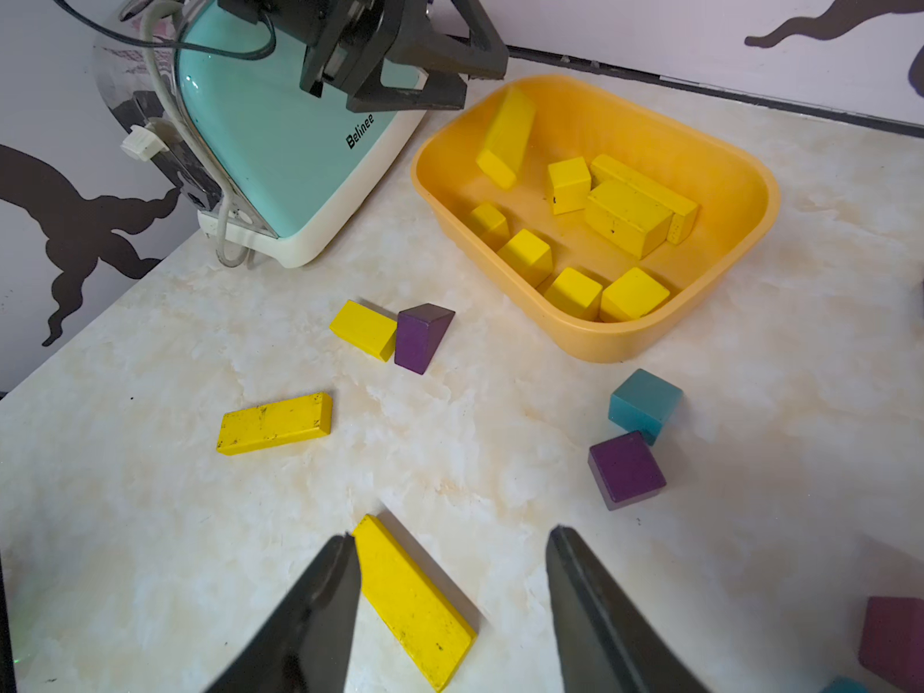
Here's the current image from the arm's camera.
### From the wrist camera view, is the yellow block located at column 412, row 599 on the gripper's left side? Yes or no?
Yes.

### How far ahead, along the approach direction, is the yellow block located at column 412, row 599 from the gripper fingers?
Around 7.1 centimeters to go.

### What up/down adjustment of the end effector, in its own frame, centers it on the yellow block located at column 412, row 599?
Move the gripper 13.5 centimeters down.

